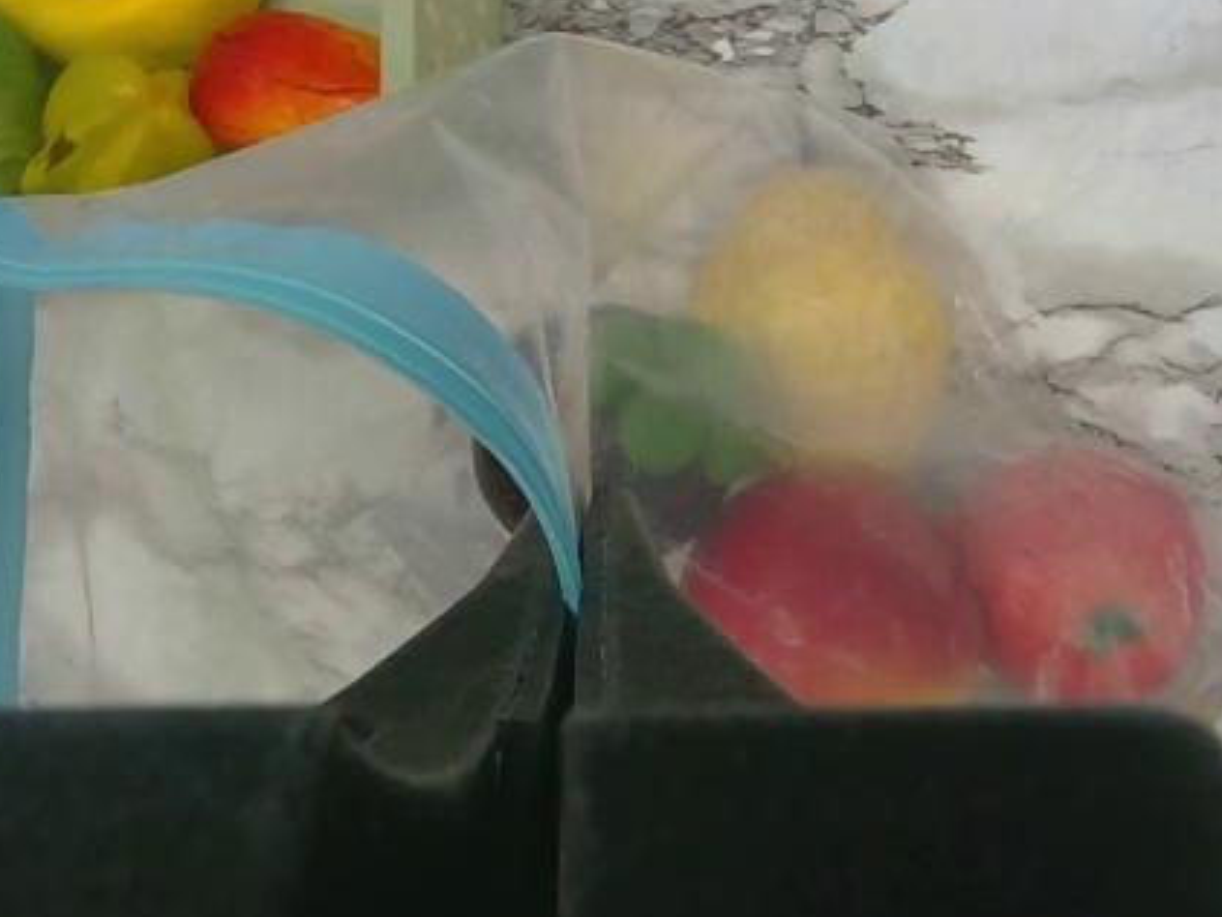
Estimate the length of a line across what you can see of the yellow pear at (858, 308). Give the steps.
Actual size: about 5.7 cm
Endpoints: (752, 384), (925, 262)
Size in the image = sqrt((925 - 752)^2 + (384 - 262)^2) = 212 px
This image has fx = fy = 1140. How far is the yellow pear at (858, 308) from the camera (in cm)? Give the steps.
Depth = focal length * actual size / size in the image = 1140 * 5.7 / 212 = 30.7 cm
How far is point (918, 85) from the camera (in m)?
0.345
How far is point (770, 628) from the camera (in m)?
0.244
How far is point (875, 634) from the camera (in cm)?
24.7
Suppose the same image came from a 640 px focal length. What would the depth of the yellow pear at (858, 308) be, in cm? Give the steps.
Depth = focal length * actual size / size in the image = 640 * 5.7 / 212 = 17.2 cm
